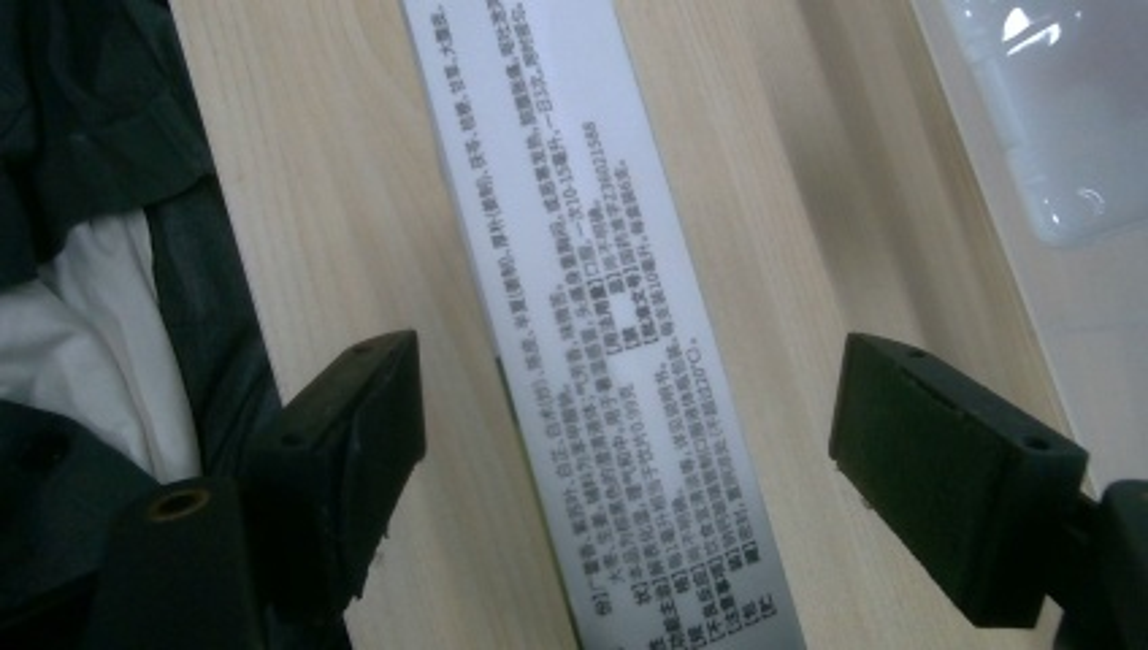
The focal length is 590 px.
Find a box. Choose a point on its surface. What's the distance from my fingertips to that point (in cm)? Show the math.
Where the fingertips would meet: at (619, 359), depth ≈ 11.2 cm
Box: at (610, 326), depth ≈ 7.2 cm
Forward = object depth - fingertip depth = 7.2 - 11.2 = -4.0 cm
Right of the fingertips ≈ -0.4 cm
Down from the fingertips ≈ -0.6 cm
Straight-line distance = √(forward² + right² + down²) = √((-4.0)² + (-0.4)² + (-0.6)²) = 4.1 cm
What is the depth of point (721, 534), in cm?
7.2
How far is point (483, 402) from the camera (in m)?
0.16
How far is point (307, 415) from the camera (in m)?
0.07
